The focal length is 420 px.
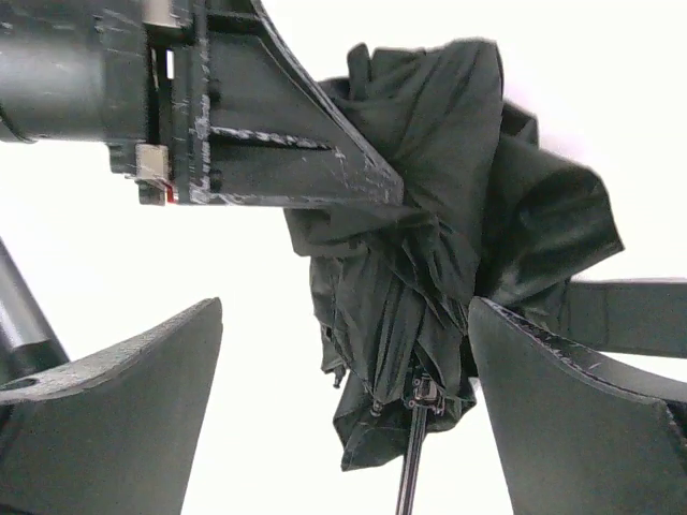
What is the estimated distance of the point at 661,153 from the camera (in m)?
0.173

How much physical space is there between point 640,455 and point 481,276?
0.348ft

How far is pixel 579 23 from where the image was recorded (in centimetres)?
18.4

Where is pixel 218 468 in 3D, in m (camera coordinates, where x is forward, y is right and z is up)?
(0.256, -0.080, -0.128)

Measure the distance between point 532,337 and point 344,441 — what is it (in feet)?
0.426

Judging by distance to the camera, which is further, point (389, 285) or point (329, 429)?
point (329, 429)

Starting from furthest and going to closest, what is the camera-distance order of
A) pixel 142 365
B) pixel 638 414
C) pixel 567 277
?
pixel 567 277 → pixel 142 365 → pixel 638 414

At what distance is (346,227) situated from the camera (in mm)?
156

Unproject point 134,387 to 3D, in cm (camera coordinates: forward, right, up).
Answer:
(8.9, -4.6, -2.7)

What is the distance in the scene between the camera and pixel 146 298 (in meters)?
0.275

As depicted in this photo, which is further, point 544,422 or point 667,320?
point 667,320

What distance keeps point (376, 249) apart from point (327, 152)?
4.0 centimetres

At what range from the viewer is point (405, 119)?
0.542 ft

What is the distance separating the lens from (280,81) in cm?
15.0

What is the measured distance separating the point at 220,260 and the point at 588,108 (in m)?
0.207

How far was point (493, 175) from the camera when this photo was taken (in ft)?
0.532

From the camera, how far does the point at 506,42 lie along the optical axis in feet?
0.639

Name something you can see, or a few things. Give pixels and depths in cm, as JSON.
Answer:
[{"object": "umbrella", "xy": [429, 247], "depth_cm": 15.5}]
